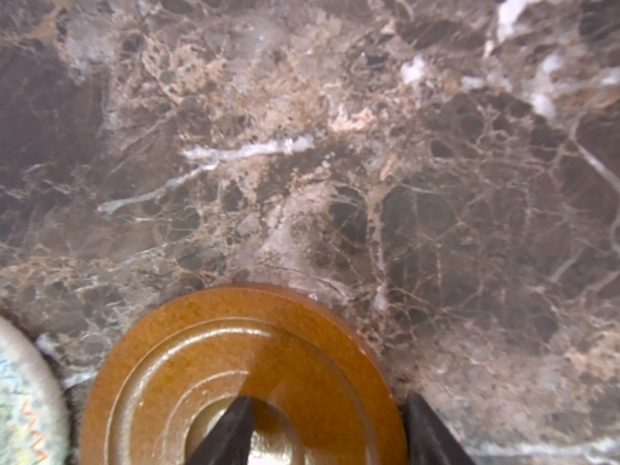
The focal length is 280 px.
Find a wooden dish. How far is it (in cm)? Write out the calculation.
Location: (188, 376)
Opposite edges: (91, 393), (391, 393)
Apparent span = 391 - 91 = 300 px
Actual span: about 9.9 cm
Distance = focal length * actual span / apparent span = 280 * 9.9 / 300 = 9.2 cm
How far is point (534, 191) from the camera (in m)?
0.09
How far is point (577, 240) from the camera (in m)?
0.09
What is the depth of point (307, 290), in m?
0.10
